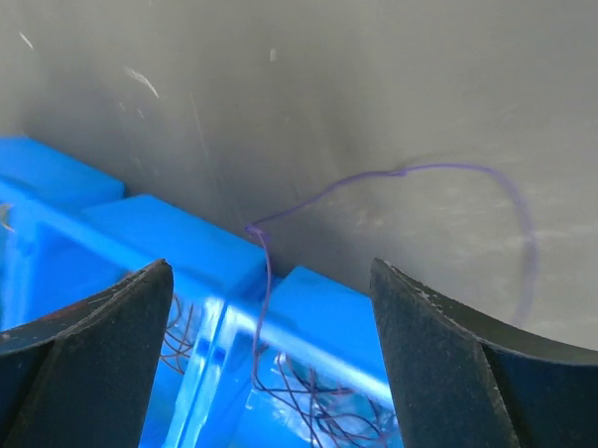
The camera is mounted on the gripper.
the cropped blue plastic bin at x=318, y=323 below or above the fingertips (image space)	below
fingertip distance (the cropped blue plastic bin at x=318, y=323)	96 millimeters
